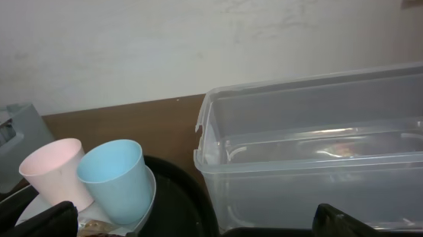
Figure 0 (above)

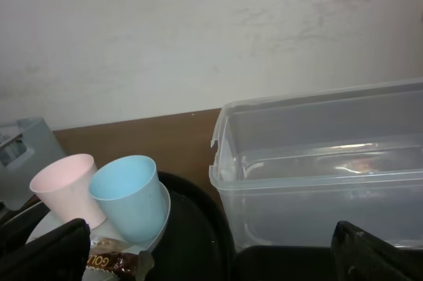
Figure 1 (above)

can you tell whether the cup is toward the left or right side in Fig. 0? Left.
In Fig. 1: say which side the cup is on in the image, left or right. Left.
